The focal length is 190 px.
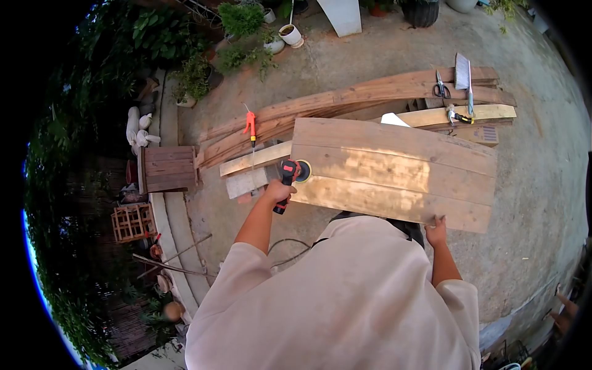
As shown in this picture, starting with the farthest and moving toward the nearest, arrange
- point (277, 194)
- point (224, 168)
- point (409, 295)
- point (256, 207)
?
1. point (224, 168)
2. point (277, 194)
3. point (256, 207)
4. point (409, 295)

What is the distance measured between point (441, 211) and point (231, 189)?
1211 millimetres

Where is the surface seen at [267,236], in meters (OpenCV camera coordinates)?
(-0.124, 0.115, 0.500)

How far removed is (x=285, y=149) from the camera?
986 mm

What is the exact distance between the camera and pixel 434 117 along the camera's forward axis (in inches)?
27.92

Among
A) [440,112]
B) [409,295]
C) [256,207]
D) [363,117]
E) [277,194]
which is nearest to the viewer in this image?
[409,295]

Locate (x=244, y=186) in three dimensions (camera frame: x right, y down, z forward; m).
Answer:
(-0.440, -0.051, 1.175)

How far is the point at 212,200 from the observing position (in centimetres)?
200.5

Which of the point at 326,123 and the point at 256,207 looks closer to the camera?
the point at 256,207

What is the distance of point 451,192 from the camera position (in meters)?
0.585

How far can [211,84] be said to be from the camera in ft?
5.513

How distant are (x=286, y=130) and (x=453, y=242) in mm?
1354

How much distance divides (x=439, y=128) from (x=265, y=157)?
944 mm

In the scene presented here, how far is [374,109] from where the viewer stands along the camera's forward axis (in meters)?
1.342

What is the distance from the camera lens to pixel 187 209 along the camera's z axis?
224.4 cm

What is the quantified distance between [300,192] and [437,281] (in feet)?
2.032

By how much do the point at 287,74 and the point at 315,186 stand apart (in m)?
1.302

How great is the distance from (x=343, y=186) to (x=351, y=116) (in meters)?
0.881

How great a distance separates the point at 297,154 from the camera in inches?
31.24

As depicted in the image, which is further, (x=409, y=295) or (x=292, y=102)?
(x=292, y=102)

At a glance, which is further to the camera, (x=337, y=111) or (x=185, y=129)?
(x=185, y=129)

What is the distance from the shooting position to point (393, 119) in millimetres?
667

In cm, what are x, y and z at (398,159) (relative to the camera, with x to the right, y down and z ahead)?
(32.3, -13.2, 66.3)
